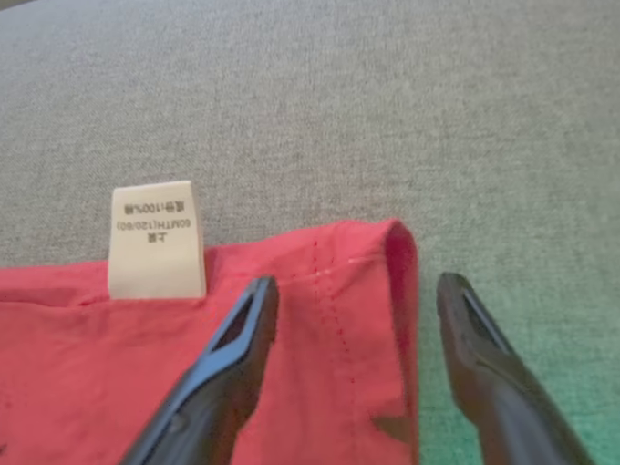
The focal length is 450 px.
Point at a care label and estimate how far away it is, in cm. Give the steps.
Location: (155, 233)
Opposite edges: (154, 184), (157, 297)
Span in pixels = √((157 − 154)² + (297 − 184)²) = 113 px
True span ≈ 3.2 cm
Distance from the camera = focal length × true span / span in pixels = 450 × 3.2 / 113 = 12.7 cm
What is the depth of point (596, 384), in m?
0.101
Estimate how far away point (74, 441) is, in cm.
11.8
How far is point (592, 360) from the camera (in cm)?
10.3
